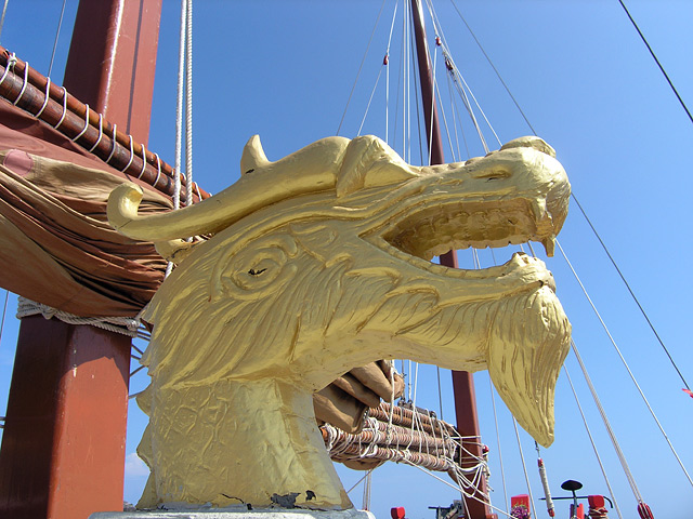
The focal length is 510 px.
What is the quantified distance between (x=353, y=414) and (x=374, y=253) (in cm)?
80

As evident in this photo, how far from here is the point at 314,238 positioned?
0.60 metres

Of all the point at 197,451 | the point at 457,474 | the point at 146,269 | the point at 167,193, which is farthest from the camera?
the point at 457,474

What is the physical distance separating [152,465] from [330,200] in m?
0.38

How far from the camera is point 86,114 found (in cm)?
117

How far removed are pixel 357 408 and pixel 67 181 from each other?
2.74 ft

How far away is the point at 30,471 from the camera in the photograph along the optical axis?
1.08 metres

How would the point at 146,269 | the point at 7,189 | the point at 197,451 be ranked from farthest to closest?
the point at 146,269
the point at 7,189
the point at 197,451

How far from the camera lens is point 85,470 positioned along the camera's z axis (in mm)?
1121

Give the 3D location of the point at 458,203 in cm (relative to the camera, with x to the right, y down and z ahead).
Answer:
(12, -6, 57)

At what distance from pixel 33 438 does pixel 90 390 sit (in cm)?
14

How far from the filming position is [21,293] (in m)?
1.00

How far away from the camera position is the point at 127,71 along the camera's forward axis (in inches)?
62.8

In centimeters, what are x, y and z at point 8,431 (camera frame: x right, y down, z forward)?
(-76, 39, 116)

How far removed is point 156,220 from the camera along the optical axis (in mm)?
629

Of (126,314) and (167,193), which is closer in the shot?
(126,314)

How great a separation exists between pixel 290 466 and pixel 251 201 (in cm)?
31

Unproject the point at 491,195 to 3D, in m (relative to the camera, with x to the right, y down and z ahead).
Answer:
(0.16, -0.07, 0.56)

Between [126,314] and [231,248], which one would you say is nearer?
[231,248]

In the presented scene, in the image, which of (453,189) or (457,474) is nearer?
(453,189)

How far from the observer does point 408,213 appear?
58 cm

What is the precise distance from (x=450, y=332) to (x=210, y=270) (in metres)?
0.30

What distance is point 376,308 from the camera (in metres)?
0.53
